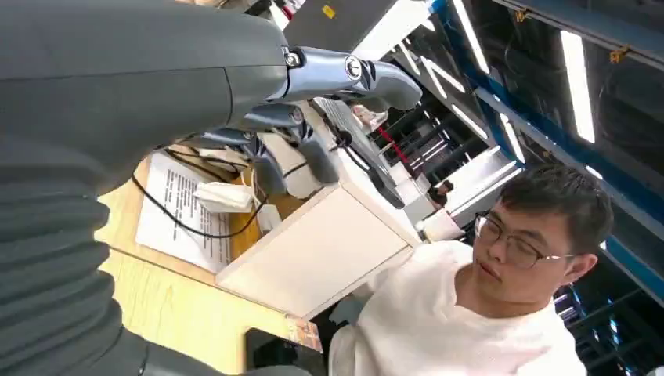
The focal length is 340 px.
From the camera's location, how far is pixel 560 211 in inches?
16.13

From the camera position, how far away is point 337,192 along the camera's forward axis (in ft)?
1.33

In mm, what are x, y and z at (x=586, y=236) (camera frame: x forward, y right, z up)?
(413, 313, -56)

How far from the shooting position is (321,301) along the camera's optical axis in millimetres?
527

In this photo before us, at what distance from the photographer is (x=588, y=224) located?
0.41 metres

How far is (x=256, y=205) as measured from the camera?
0.54 meters

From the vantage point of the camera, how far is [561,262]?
1.395 ft

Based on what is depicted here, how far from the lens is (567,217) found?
1.341 feet

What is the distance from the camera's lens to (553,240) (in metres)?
0.42

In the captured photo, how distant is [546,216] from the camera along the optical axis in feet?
1.36
